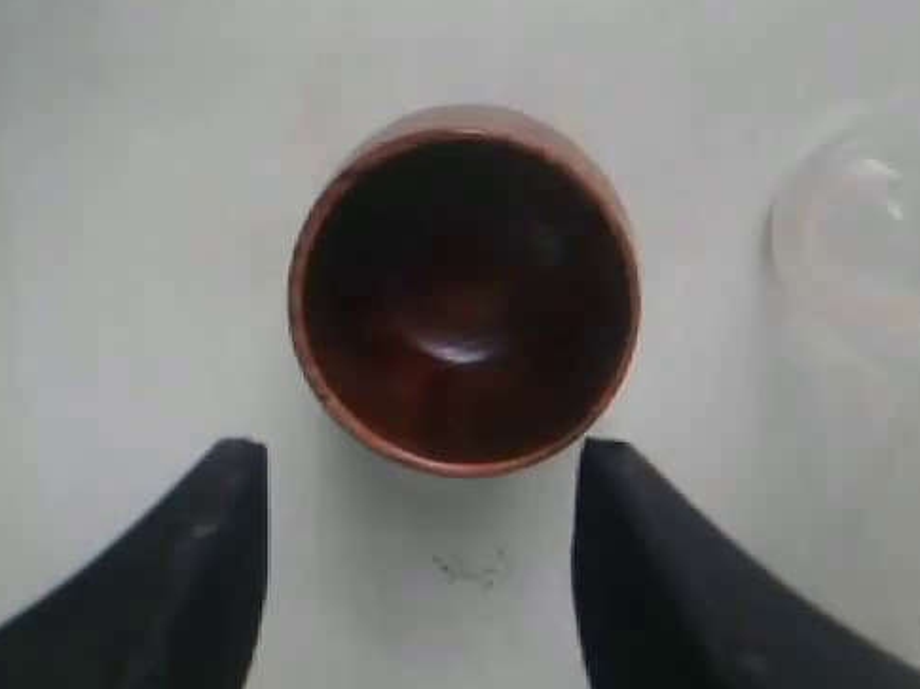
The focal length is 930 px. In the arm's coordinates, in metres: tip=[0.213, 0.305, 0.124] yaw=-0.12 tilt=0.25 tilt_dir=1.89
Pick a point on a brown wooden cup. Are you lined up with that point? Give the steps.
Brown wooden cup: at (463, 272)
Spot straight below the gripper: (468, 320)
Offset right in the image ≈ -0.001 m
Offset up in the image ≈ 0.012 m
Image right, in the arm's axes = (cos(yaw), sin(yaw)) = (cos(-0.12), sin(-0.12)) = (0.993, -0.120)
Image up, in the arm's axes = (-sin(yaw), cos(yaw)) = (0.120, 0.993)
Move = offset right × image right + offset up × image up = -0.001 × (0.993, -0.120) + 0.012 × (0.120, 0.993) = (0.000, 0.012) m
New position = tip + move = (0.213, 0.305) + (0.000, 0.012) = (0.213, 0.317) m
Distance to move = √(0.000² + 0.012²) = 0.012 m
Lined up (within 0.02 m)? 0.012 < 0.02, so yes
